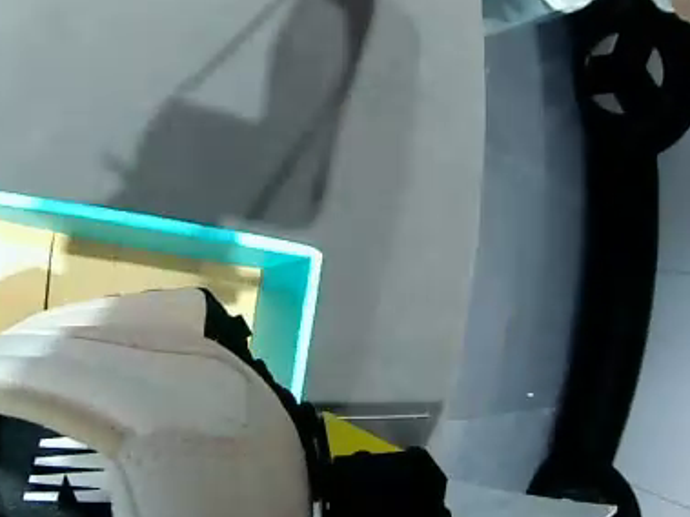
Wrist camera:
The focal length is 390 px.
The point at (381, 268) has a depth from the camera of forty-five centimetres.
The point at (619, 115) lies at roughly one hundred seventy-five centimetres from the camera.
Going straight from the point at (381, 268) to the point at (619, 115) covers two hundred twenty-five centimetres.
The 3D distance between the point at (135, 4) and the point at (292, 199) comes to thirty centimetres.
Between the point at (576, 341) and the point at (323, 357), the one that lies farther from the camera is the point at (576, 341).
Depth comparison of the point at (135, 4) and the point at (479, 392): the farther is the point at (479, 392).
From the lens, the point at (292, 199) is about forty centimetres away.
